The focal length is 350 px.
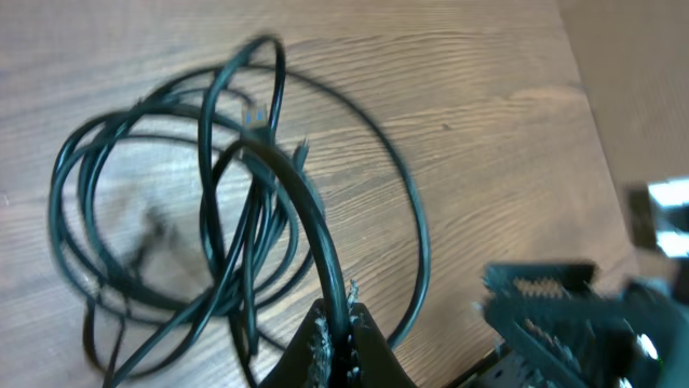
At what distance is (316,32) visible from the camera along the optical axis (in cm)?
45.2

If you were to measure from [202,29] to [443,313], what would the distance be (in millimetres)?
465

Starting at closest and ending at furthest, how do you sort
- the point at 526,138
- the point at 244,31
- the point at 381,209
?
1. the point at 244,31
2. the point at 381,209
3. the point at 526,138

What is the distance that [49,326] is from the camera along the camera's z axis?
0.29m

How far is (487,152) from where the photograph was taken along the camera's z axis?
22.47 inches

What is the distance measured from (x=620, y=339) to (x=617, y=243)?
71.0cm

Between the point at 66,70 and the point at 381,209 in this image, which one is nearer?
the point at 66,70

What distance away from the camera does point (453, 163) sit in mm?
531

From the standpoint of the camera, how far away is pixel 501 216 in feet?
1.85

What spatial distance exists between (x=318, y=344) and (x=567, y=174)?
743 mm

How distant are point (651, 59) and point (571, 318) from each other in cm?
72.0

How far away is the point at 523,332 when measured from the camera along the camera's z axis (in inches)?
6.93

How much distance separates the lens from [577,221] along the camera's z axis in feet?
2.17

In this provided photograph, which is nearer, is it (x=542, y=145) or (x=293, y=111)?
(x=293, y=111)

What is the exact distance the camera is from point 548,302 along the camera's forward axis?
0.577 ft

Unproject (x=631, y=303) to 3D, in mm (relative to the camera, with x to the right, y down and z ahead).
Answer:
(130, 49, 156)

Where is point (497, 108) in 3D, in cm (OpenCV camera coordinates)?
(26.2, -14.6, 59.8)

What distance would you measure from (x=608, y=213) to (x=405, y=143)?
1.720 feet

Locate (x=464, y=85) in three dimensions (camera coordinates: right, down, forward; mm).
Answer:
(196, -176, 568)

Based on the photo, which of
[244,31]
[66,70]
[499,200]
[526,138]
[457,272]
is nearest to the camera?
[66,70]

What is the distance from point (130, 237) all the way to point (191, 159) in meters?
0.09

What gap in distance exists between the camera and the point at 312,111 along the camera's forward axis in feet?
1.42

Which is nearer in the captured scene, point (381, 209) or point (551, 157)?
point (381, 209)
